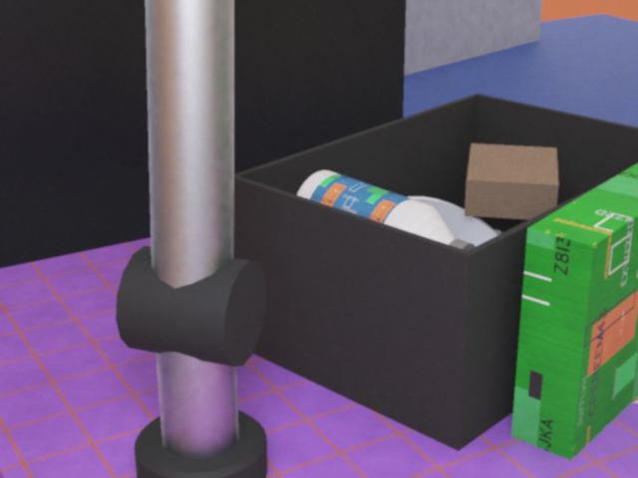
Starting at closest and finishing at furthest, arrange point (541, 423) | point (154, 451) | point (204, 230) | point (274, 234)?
point (204, 230) → point (154, 451) → point (541, 423) → point (274, 234)

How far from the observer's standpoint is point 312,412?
89.6 centimetres

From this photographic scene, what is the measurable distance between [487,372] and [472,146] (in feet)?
0.991

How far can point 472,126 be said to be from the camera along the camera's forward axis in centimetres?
119.5

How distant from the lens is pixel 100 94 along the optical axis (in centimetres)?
142.4

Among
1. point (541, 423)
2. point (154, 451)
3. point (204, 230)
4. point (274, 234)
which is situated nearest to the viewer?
point (204, 230)

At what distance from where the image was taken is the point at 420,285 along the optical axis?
818mm

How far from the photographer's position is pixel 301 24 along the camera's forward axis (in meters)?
1.539

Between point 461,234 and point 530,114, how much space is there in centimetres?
19.3

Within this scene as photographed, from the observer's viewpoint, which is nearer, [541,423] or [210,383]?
[210,383]

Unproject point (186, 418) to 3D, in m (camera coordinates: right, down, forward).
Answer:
(-0.095, 0.129, 0.761)

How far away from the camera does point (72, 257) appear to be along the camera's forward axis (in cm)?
119.9

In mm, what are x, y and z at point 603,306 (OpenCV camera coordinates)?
(215, 51, 801)

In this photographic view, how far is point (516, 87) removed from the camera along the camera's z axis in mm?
5410

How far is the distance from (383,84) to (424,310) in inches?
34.45

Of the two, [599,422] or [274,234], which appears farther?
[274,234]

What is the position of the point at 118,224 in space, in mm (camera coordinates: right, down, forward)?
(-285, -21, 1502)

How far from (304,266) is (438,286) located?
5.64 inches

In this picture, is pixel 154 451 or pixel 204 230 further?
pixel 154 451

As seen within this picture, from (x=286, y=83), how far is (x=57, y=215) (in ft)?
1.260

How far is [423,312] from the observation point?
824 millimetres

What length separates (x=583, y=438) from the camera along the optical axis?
0.838 m

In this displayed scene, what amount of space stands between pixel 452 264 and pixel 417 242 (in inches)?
1.35
